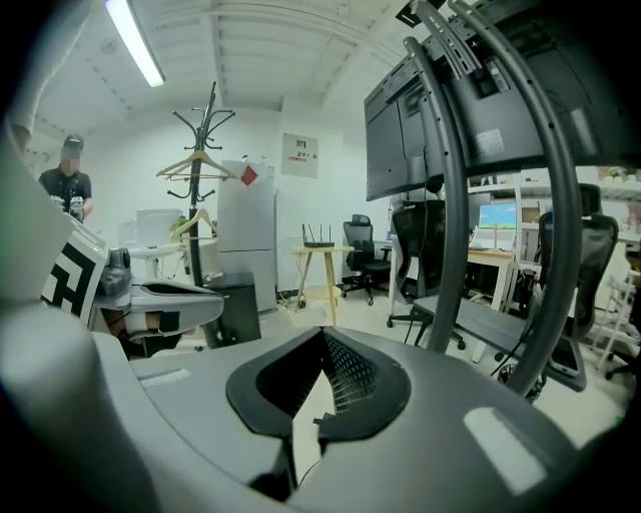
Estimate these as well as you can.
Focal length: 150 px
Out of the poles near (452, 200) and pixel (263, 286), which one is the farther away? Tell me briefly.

Pixel (263, 286).

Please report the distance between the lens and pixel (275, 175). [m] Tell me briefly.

Its depth is about 1.66 m.

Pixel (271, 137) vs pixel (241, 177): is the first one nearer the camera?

No

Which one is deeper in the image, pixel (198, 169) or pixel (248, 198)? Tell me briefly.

Farther: pixel (248, 198)

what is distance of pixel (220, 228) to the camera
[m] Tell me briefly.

Close to 1.18 m.

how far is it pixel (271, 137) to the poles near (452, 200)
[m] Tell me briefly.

roughly 2.26 m

